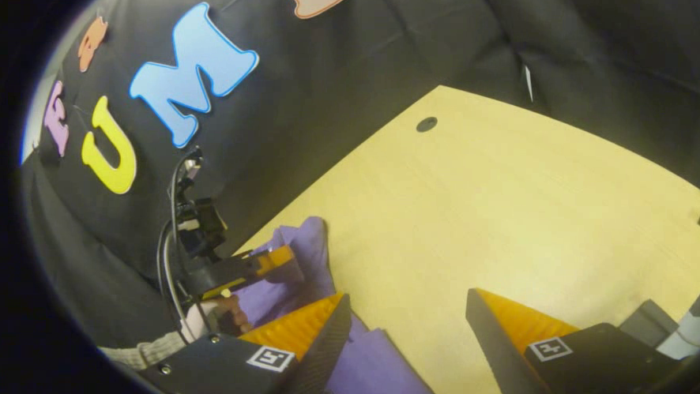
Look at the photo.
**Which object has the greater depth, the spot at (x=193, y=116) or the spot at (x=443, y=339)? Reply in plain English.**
Farther: the spot at (x=193, y=116)

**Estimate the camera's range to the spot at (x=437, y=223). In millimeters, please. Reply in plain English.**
349 millimetres, roughly.

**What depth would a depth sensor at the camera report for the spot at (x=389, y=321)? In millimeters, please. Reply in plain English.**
Somewhere near 296 millimetres.

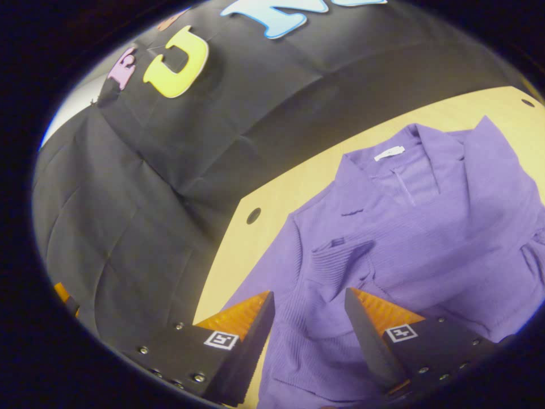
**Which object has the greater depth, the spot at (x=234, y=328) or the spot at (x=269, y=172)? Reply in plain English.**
Farther: the spot at (x=269, y=172)

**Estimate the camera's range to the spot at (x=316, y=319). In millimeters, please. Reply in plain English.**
142 millimetres, roughly.

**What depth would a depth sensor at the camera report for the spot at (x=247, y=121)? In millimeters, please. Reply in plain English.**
Somewhere near 458 millimetres.

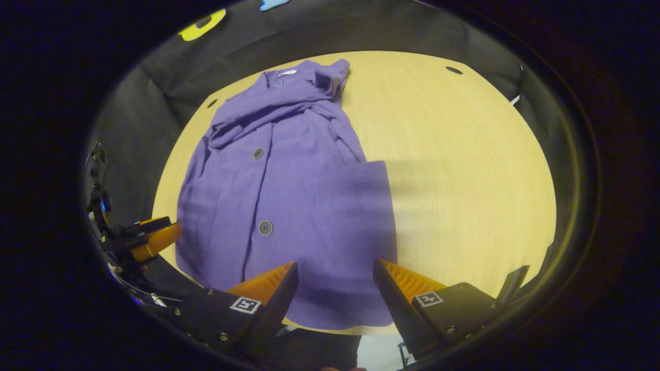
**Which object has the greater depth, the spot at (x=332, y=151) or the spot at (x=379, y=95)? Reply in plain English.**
Farther: the spot at (x=379, y=95)

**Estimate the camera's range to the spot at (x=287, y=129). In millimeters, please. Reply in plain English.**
257 millimetres, roughly.

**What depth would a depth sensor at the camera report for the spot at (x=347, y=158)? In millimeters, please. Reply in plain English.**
Somewhere near 195 millimetres.

